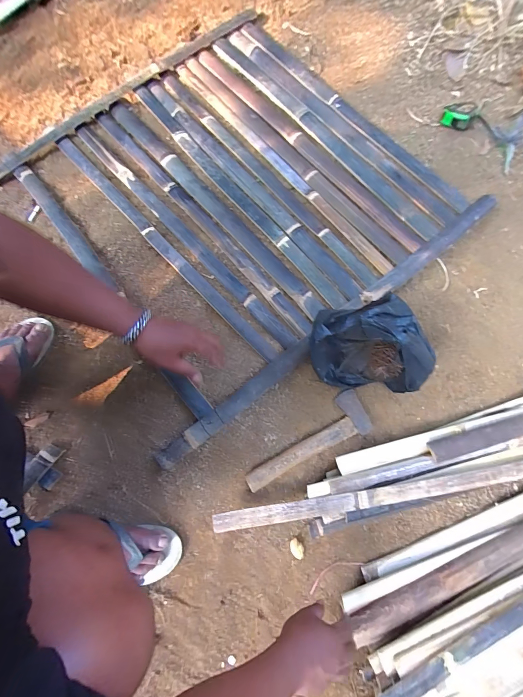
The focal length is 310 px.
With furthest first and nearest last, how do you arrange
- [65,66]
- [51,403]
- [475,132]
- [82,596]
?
1. [65,66]
2. [475,132]
3. [51,403]
4. [82,596]

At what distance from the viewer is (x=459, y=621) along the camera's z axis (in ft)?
1.574

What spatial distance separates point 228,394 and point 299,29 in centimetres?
110.0

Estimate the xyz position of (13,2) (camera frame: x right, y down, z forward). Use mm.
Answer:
(-755, -1054, 1035)

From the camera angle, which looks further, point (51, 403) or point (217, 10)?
point (217, 10)

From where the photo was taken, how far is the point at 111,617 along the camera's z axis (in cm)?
23.8

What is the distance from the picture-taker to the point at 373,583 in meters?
0.531

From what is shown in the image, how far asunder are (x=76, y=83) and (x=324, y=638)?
1410 mm

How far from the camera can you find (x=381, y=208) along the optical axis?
756mm

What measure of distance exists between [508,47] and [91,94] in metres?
1.141

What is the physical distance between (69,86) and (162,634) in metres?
1.355

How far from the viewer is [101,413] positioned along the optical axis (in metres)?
0.648

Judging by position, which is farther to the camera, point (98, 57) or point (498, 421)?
point (98, 57)

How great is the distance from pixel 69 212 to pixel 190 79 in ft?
1.661

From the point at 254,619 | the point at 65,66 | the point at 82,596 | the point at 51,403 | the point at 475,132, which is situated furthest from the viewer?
the point at 65,66

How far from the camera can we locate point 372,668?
0.477 m

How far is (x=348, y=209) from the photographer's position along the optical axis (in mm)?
758

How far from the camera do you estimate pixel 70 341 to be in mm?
701

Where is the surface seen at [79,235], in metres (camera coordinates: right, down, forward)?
(-0.429, -0.261, 0.762)

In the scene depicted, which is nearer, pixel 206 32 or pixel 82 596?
pixel 82 596

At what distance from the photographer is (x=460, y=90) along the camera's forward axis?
872 millimetres

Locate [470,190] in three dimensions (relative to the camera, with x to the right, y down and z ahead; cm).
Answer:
(53.5, -39.9, 79.2)

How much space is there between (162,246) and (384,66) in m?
0.816
